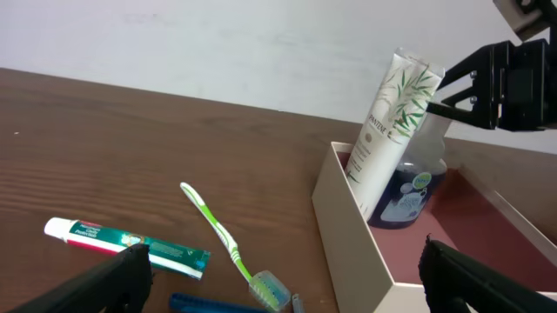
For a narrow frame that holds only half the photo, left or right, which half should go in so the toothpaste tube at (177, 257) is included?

left

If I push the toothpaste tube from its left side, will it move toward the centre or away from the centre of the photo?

toward the centre

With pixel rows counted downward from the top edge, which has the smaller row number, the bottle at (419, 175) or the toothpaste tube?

the bottle

